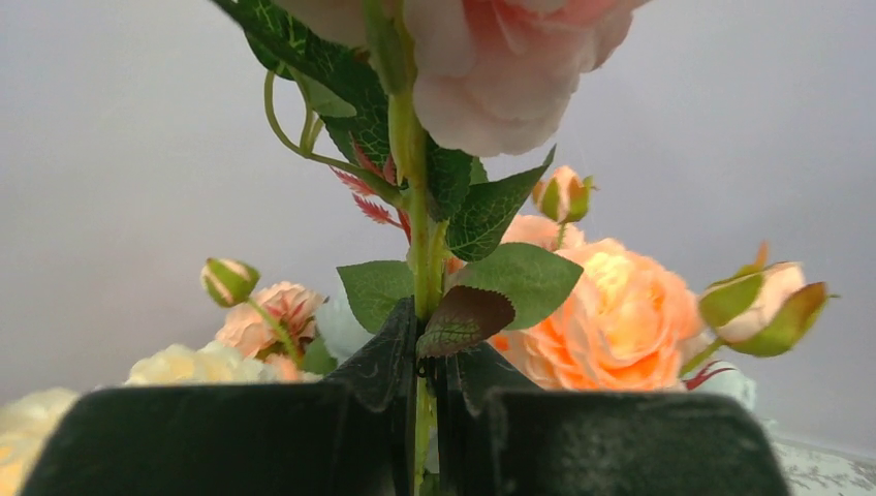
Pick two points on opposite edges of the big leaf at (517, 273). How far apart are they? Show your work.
True size ~ 2.3 cm
Endpoints: (494, 252), (556, 308)
Size in pixels = sqrt((556 - 494)**2 + (308 - 252)**2) = 84 px
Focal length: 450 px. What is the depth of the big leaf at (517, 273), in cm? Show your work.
Depth = focal length * true size / size in pixels = 450 * 2.3 / 84 = 12.3 cm
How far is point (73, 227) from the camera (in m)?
0.255
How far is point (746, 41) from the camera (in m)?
0.486
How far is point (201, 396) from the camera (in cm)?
3.3
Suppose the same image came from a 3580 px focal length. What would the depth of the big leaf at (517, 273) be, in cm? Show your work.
Depth = focal length * true size / size in pixels = 3580 * 2.3 / 84 = 98.0 cm
